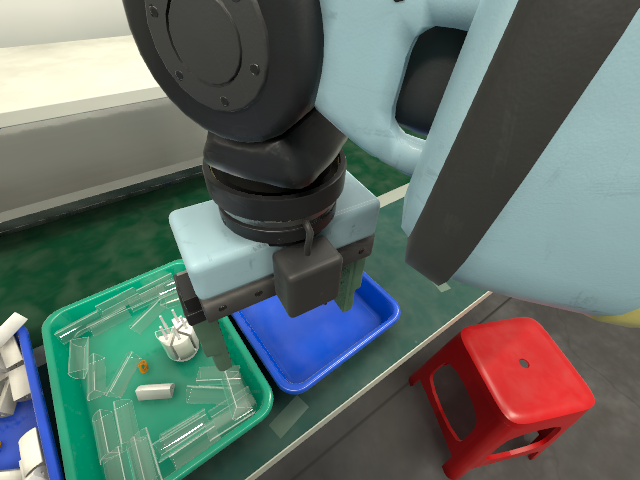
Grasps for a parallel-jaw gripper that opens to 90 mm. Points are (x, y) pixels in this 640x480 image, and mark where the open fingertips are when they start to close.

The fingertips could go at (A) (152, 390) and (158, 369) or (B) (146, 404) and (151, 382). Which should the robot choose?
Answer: B

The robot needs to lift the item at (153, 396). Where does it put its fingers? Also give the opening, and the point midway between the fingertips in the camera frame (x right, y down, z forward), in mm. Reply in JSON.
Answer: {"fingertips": [[127, 389], [184, 391]], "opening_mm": 73, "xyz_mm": [-214, 196, 422]}

